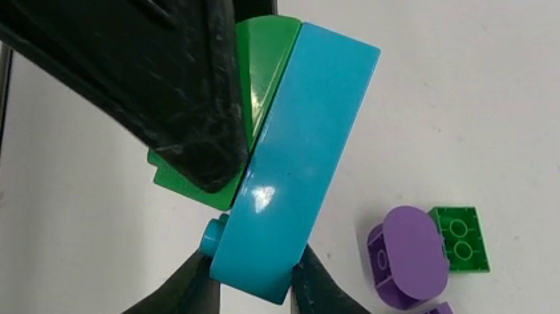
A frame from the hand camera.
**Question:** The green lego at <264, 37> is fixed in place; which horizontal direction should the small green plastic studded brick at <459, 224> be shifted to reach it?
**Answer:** Left.

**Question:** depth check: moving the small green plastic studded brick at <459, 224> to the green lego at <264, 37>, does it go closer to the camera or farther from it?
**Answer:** Closer.

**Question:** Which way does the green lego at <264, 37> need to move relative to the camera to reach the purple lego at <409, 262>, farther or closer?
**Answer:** Farther.

